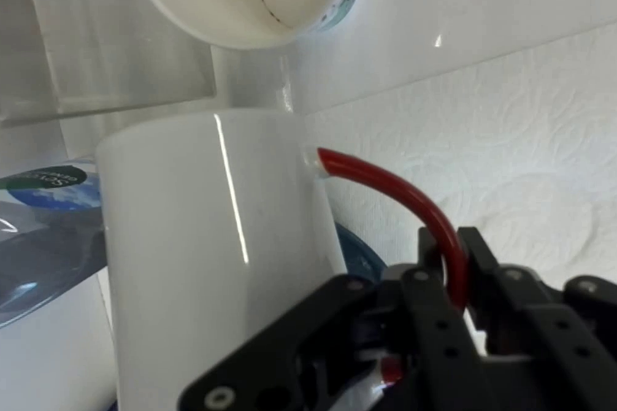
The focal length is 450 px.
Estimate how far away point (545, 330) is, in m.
0.10
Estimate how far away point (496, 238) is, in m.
0.30
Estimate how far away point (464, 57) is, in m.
0.27
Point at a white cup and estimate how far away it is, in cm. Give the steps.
Pixel: (221, 237)
Opposite edges: (109, 271), (340, 250)
Size in pixels = √((340 − 109)² + (271 − 250)²) = 232 px
True size ≈ 7.0 cm
Distance from the camera = focal length × true size / size in pixels = 450 × 7.0 / 232 = 13.6 cm
